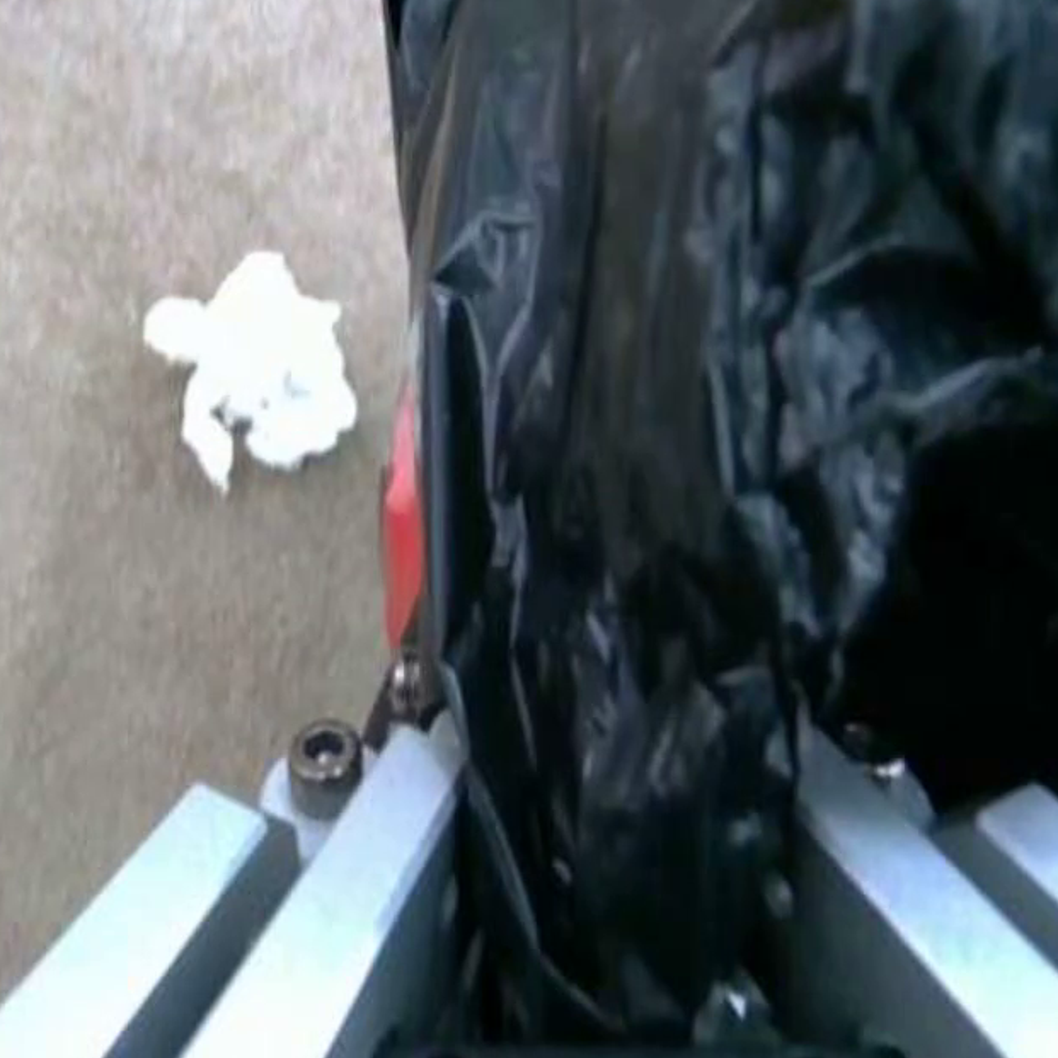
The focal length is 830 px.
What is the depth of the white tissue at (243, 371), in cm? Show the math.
True span ≈ 7.0 cm
Edges: (184, 394), (337, 335)
Span in pixels = sqrt((337 - 184)^2 + (394 - 335)^2) = 164 px
Distance from the camera = focal length * true span / span in pixels = 830 * 7.0 / 164 = 35.4 cm
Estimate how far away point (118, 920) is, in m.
0.097
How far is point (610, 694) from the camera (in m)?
0.104
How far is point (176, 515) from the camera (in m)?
0.359
